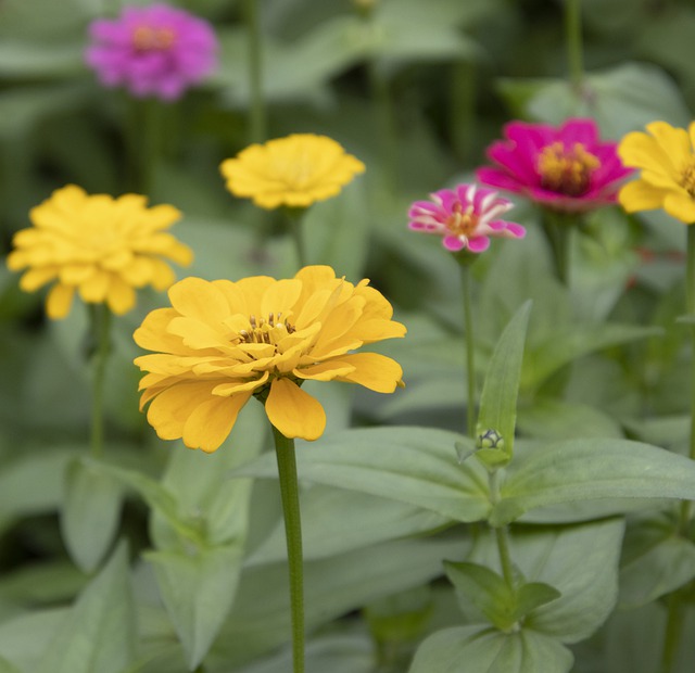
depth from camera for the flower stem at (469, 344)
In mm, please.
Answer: 548 mm
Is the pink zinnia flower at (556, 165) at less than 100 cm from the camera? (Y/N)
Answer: Y
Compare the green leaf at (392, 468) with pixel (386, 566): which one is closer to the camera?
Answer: the green leaf at (392, 468)
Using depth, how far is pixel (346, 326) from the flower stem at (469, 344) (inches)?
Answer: 4.0 in
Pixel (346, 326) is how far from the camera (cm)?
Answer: 45.4 cm
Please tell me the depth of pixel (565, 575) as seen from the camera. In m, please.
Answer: 0.532 m
